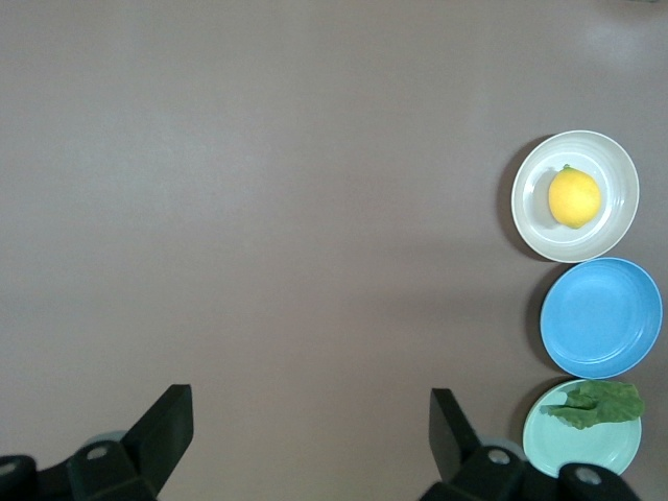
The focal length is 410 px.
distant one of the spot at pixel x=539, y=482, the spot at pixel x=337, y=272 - The spot at pixel x=337, y=272
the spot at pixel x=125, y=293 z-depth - 0.61 m
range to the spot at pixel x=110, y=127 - 0.58 m
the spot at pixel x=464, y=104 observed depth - 0.60 m
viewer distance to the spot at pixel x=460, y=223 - 0.62 m
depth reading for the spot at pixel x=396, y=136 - 0.60 m
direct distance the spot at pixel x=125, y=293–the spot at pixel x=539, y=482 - 0.63 m
